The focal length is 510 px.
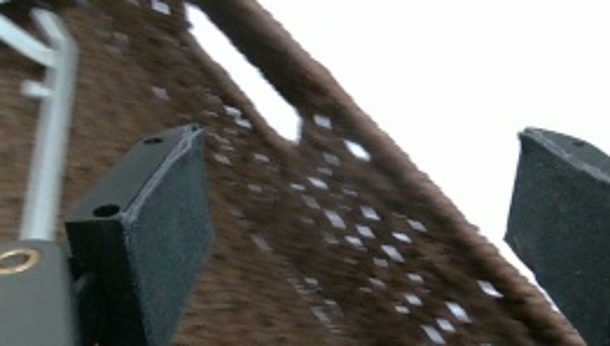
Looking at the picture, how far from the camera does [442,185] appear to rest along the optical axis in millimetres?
297

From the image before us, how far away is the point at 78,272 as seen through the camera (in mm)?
81

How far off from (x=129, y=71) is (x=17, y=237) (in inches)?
4.56

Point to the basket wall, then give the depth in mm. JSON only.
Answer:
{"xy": [328, 326], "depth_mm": 233}

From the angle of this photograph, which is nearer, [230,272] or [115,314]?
[115,314]

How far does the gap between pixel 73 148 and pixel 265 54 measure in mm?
140

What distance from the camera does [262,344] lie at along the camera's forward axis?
8.84 inches

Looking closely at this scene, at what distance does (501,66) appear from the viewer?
0.37 metres

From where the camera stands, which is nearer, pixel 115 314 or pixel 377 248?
pixel 115 314

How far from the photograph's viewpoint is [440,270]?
15.2cm

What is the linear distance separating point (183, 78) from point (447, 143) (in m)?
0.16

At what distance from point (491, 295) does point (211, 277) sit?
0.465ft

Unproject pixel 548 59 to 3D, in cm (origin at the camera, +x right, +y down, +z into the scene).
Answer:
(18.7, -8.7, 38.7)

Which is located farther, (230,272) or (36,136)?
(36,136)

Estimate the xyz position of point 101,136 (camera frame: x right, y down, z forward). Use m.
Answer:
(-0.107, -0.019, 0.277)

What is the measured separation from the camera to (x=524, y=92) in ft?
1.18

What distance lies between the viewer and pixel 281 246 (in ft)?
0.81

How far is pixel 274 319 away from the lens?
0.23 meters

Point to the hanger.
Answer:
(52, 129)
